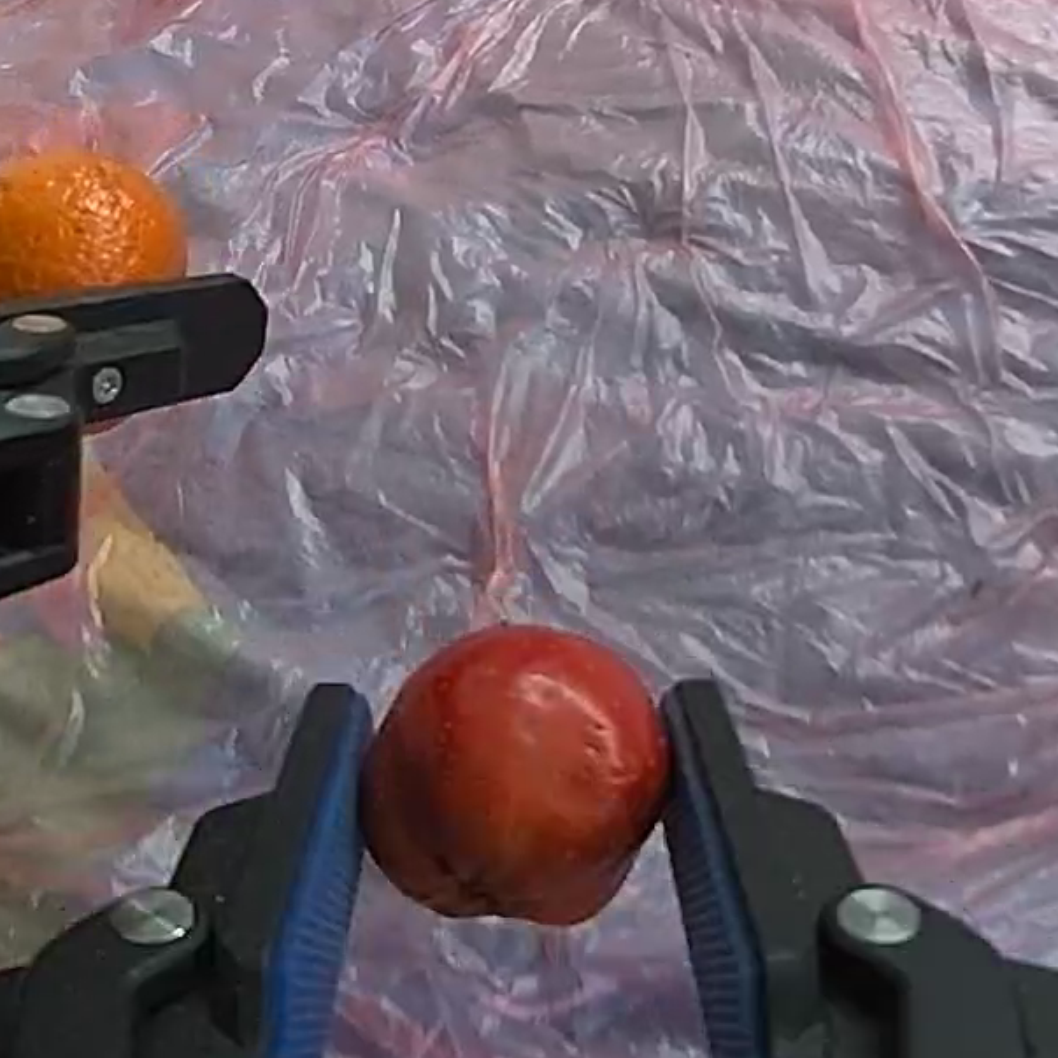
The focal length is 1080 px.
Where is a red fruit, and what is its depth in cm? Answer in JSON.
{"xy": [518, 762], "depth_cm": 9.8}
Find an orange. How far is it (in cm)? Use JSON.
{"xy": [60, 223], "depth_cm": 14.7}
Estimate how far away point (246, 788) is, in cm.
19.7
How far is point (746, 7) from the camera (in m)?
0.342
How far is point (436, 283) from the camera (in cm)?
27.7
